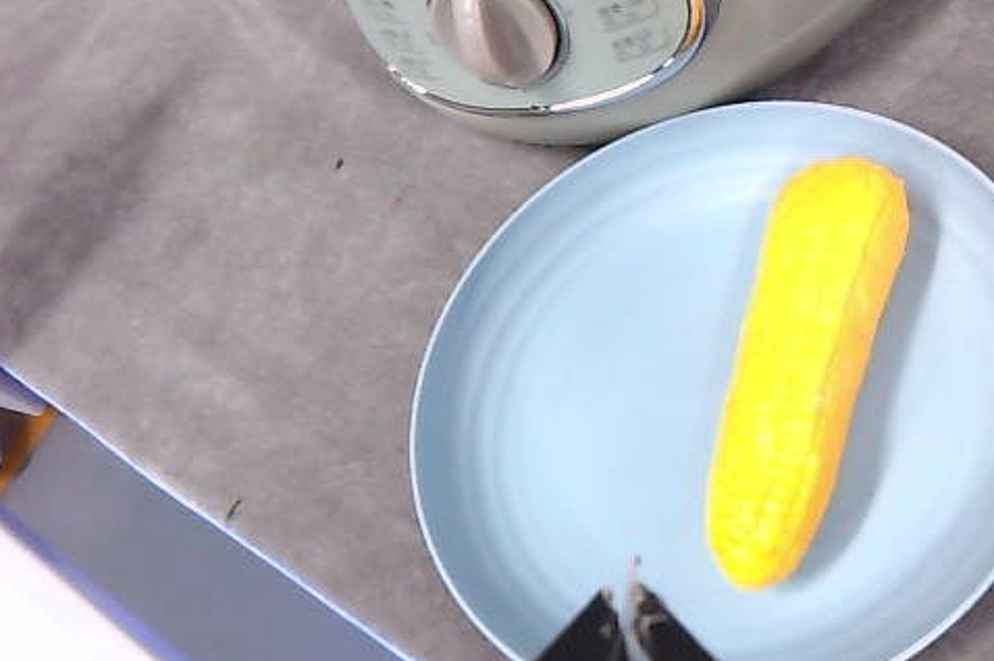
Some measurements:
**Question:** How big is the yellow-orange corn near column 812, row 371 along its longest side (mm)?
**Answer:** 129 mm

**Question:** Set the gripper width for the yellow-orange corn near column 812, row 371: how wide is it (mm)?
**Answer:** 37 mm

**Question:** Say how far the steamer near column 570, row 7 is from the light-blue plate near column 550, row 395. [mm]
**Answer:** 122 mm

